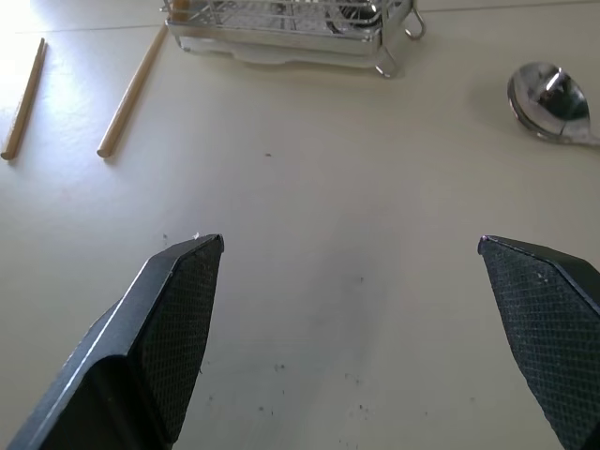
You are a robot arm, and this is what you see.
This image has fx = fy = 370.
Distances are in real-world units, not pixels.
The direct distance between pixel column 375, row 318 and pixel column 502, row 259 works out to 70 millimetres.
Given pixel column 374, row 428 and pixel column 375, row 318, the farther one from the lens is pixel column 375, row 318.
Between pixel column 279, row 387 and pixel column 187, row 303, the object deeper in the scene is pixel column 279, row 387.
